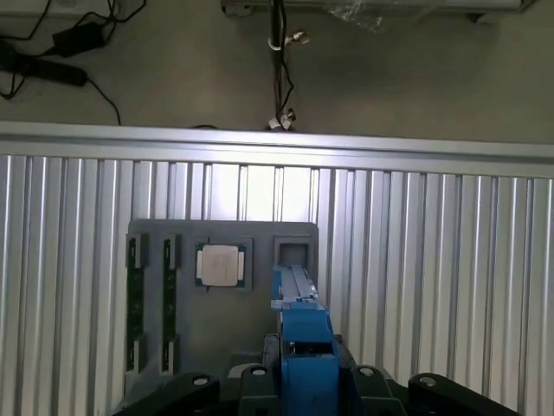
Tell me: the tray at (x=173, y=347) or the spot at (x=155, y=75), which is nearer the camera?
The tray at (x=173, y=347) is closest.
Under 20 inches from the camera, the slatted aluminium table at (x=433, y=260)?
Yes.
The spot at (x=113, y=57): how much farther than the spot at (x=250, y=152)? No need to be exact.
I'd say 33 inches.
